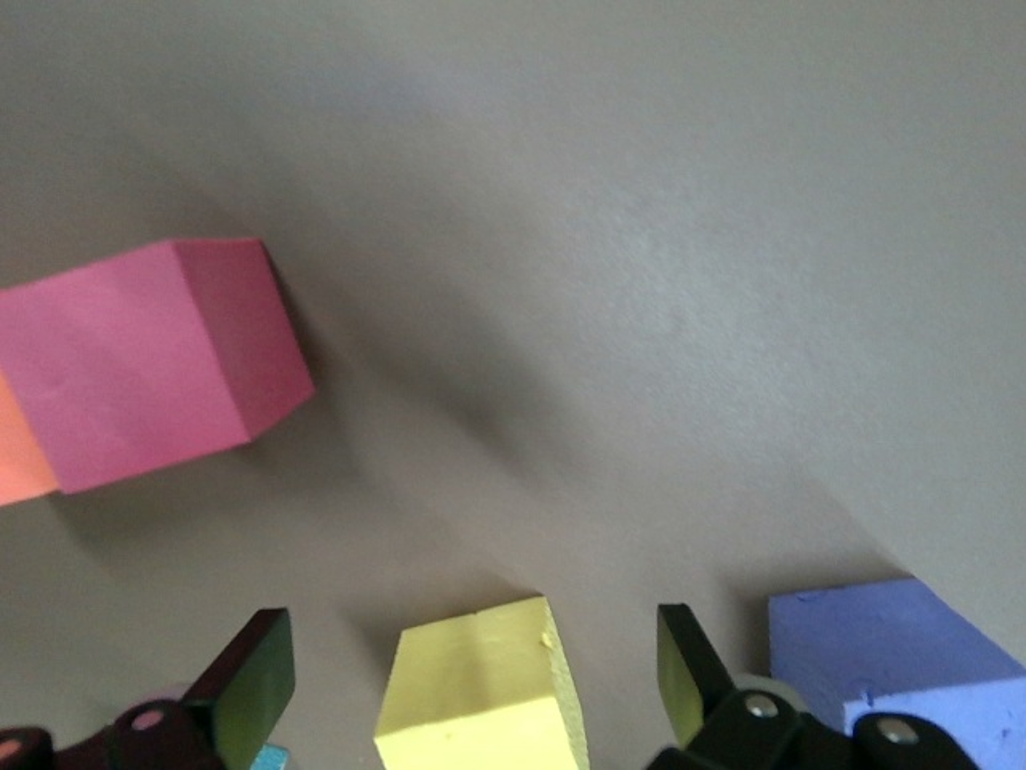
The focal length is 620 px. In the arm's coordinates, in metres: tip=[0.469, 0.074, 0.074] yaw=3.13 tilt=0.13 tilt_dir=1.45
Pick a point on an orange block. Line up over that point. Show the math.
Orange block: at (26, 474)
Where the gripper would land: (489, 491)
Offset right in the image ≈ -0.131 m
Offset up in the image ≈ 0.031 m
Image right, in the arm's axes = (cos(yaw), sin(yaw)) = (cos(3.13), sin(3.13)) = (-1.000, 0.012)
Image up, in the arm's axes = (-sin(yaw), cos(yaw)) = (-0.012, -1.000)
Move = offset right · image right + offset up · image up = -0.131 · (-1.000, 0.012) + 0.031 · (-0.012, -1.000) = (0.131, -0.033) m
New position = tip + move = (0.469, 0.074) + (0.131, -0.033) = (0.600, 0.041) m
Length of the move = √(0.131² + (-0.033)²) = 0.135 m
Already lined up (within 0.02 m)? 0.135 ≥ 0.02, so no
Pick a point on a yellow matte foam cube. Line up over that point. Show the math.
Yellow matte foam cube: at (483, 697)
Where the gripper would land: (489, 491)
Offset right in the image ≈ 0.000 m
Offset up in the image ≈ -0.051 m
Image right, in the arm's axes = (cos(yaw), sin(yaw)) = (cos(3.13), sin(3.13)) = (-1.000, 0.012)
Image up, in the arm's axes = (-sin(yaw), cos(yaw)) = (-0.012, -1.000)
Move = offset right · image right + offset up · image up = 0.000 · (-1.000, 0.012) + (-0.051) · (-0.012, -1.000) = (0.001, 0.051) m
New position = tip + move = (0.469, 0.074) + (0.001, 0.051) = (0.470, 0.125) m
Length of the move = √(0.001² + 0.051²) = 0.051 m
Already lined up (within 0.02 m)? 0.051 ≥ 0.02, so no
